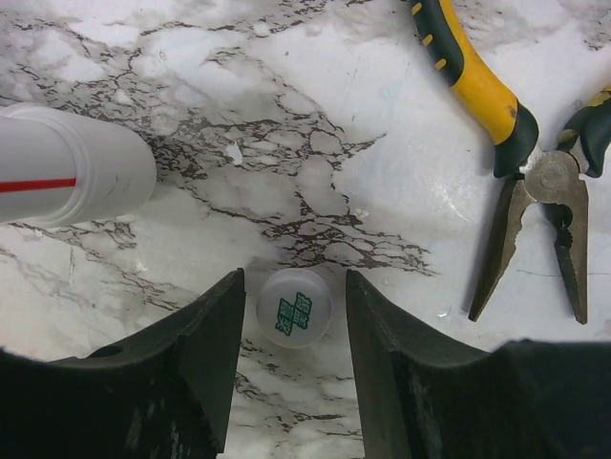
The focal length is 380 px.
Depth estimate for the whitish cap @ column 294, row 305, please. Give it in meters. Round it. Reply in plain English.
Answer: Looks like 0.14 m.
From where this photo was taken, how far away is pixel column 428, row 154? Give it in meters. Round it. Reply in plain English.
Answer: That's 0.14 m.
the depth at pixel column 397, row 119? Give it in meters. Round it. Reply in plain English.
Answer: It's about 0.14 m away.
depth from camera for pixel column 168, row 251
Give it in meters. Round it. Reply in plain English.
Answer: Looks like 0.16 m.
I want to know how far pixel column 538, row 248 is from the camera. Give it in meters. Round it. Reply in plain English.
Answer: About 0.15 m from the camera.
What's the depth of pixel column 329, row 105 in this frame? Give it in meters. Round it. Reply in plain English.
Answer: Its depth is about 0.14 m.
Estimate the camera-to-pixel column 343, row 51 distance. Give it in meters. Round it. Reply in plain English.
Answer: Around 0.14 m.
